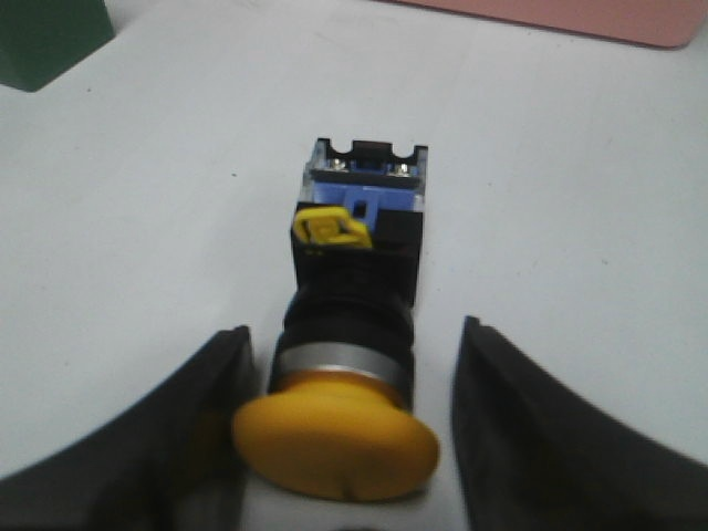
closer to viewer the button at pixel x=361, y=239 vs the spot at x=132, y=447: The spot at x=132, y=447.
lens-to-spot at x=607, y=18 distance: 22.4 cm.
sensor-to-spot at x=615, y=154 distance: 18.9 cm.
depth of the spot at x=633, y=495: 6.0 cm.
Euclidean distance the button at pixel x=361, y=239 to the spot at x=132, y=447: 6.0 cm.
